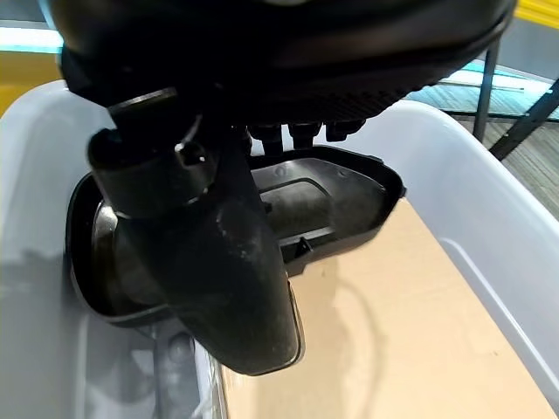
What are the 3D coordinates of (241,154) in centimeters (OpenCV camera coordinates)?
(-1.0, -1.7, 6.9)

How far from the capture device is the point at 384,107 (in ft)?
0.210

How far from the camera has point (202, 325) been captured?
0.073m

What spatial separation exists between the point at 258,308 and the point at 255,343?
1.5cm

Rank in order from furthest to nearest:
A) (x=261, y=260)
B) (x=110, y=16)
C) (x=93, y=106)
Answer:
(x=93, y=106), (x=261, y=260), (x=110, y=16)

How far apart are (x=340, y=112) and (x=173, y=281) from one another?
60mm

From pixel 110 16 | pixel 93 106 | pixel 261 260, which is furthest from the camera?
pixel 93 106

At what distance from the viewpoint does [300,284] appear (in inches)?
8.89

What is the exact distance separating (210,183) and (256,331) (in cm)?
4.5

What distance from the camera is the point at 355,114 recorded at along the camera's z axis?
67mm

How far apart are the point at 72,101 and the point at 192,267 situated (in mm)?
221

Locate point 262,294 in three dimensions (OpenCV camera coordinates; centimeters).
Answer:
(-0.4, 2.1, 7.1)

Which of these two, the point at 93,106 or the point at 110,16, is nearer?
the point at 110,16

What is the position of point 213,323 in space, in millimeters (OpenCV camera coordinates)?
(-18, 29, 72)

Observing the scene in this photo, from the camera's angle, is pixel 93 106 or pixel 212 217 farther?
pixel 93 106

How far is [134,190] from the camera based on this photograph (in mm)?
54

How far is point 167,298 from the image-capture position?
70 mm

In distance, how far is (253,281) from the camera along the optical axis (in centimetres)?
6.8

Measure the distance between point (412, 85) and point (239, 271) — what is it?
0.184 ft

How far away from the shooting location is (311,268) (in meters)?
0.238

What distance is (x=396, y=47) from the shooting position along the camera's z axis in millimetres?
46
